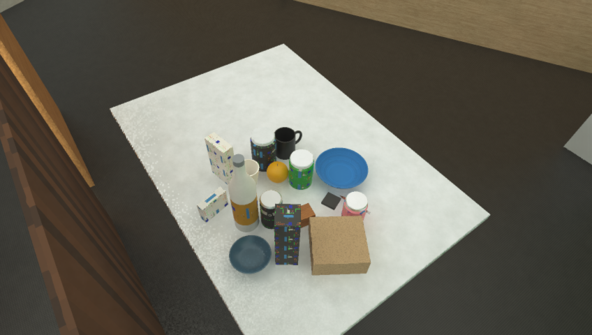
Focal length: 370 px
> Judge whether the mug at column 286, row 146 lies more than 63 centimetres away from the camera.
Yes.
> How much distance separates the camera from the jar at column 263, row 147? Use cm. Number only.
119
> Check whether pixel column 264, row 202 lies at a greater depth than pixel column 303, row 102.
No.
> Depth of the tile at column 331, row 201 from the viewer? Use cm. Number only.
121
